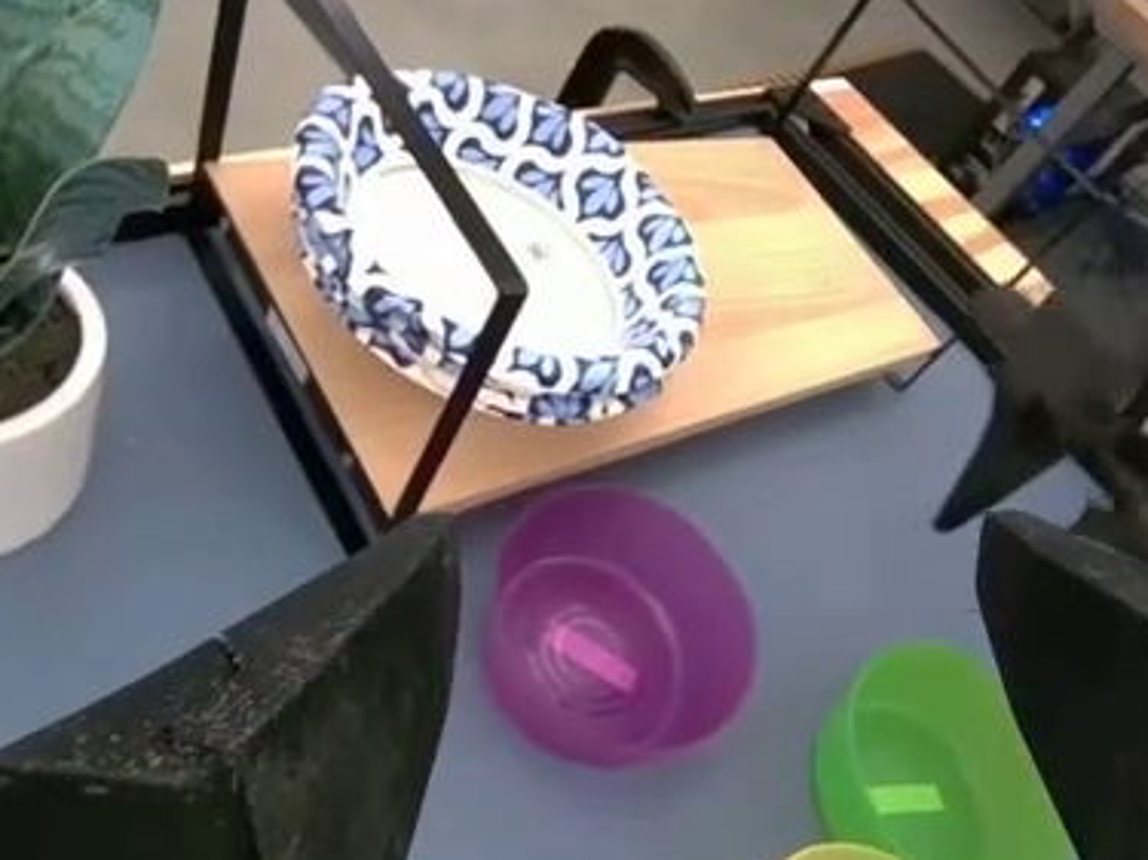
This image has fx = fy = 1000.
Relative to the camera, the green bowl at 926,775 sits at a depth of 0.468 metres.
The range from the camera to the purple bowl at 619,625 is 0.450 metres.
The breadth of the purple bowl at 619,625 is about 0.113 metres.
